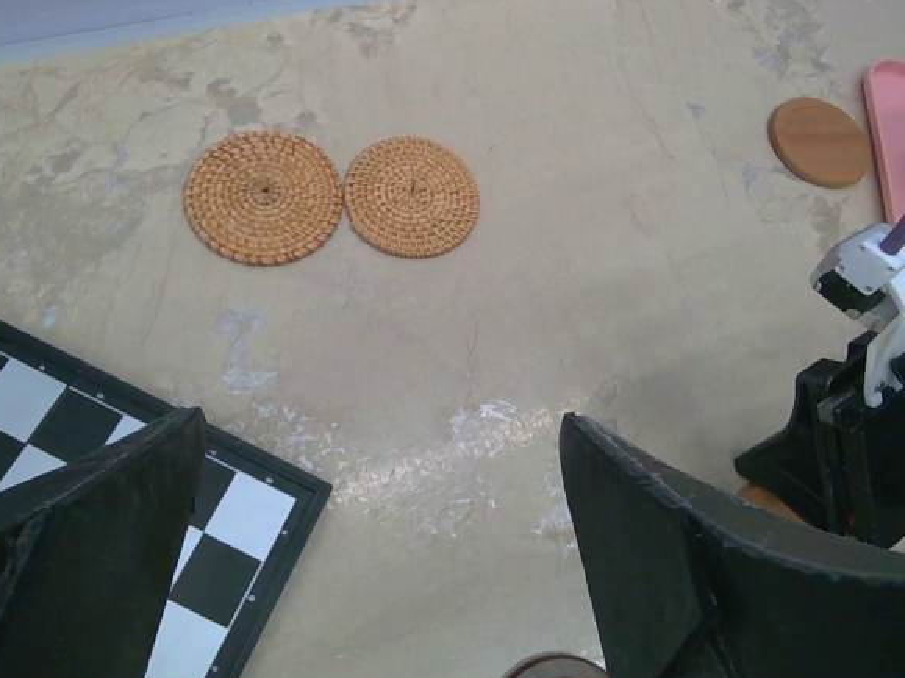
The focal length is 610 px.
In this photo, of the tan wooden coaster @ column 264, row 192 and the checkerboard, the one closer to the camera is the checkerboard.
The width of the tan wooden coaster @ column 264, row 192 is 11 cm.
